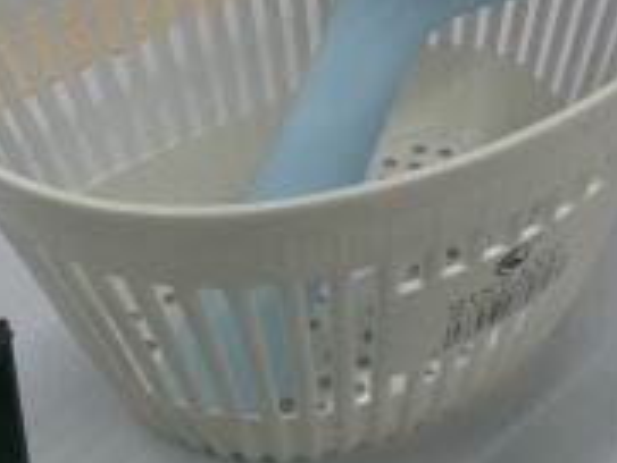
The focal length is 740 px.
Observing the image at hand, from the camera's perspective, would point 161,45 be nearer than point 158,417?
No

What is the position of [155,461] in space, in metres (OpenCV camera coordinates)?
(-0.040, 0.060, 0.190)

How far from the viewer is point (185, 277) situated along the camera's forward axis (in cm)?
11.5

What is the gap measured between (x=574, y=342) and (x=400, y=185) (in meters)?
0.128

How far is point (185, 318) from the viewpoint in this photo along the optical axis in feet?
0.422

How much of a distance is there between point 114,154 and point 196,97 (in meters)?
0.029

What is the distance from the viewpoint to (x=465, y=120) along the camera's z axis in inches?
9.87

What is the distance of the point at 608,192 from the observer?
14.0cm

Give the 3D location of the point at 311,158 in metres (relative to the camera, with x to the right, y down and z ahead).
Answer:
(0.001, -0.016, 0.161)

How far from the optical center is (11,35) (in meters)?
0.168

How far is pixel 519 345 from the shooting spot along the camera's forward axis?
173 millimetres

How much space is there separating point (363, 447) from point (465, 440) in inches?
1.06

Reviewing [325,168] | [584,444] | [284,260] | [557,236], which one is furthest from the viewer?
[584,444]

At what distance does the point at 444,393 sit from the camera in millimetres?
164

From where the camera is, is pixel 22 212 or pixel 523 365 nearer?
pixel 22 212

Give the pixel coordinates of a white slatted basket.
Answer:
(318,291)

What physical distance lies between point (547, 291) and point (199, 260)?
3.20 inches

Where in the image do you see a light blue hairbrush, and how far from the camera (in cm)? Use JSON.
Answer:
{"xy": [369, 35], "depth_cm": 16.3}

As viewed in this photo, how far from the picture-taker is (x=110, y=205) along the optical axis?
0.105 m
